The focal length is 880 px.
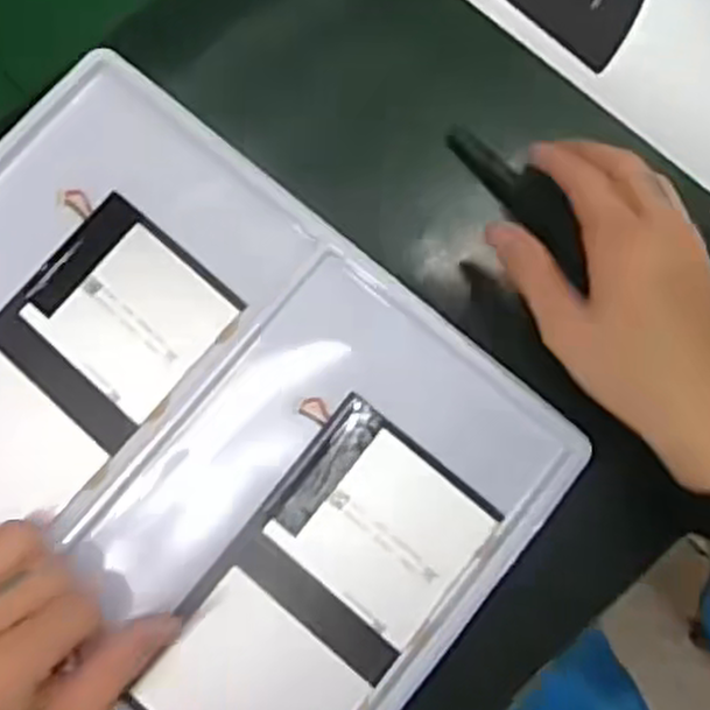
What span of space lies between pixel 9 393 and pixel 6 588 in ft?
0.317

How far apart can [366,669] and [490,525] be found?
0.087 metres

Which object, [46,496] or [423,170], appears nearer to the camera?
[46,496]

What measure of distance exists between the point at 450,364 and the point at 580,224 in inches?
3.58

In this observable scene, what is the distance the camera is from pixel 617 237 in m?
0.394

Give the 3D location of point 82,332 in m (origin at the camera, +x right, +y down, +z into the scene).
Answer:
(-0.135, -0.012, 0.427)

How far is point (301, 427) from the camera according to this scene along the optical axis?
0.432 m

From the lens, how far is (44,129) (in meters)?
0.428

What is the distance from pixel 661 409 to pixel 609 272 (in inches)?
2.45

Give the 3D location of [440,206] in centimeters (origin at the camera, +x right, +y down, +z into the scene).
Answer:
(4.4, -7.9, 46.8)

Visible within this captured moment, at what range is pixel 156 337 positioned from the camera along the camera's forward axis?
43.1cm

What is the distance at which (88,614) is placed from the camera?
1.247 feet

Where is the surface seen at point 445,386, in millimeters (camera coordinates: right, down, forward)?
(43, 14, 440)

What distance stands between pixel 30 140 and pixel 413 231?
20.3cm

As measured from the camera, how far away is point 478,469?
43.8 cm

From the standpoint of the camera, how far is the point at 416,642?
42.3 cm

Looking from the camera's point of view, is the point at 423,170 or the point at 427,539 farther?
the point at 423,170

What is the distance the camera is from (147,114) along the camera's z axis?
1.440 ft

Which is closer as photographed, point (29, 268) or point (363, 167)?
point (29, 268)

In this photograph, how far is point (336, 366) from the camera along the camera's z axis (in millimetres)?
436

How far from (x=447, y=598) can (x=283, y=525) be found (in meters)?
0.082
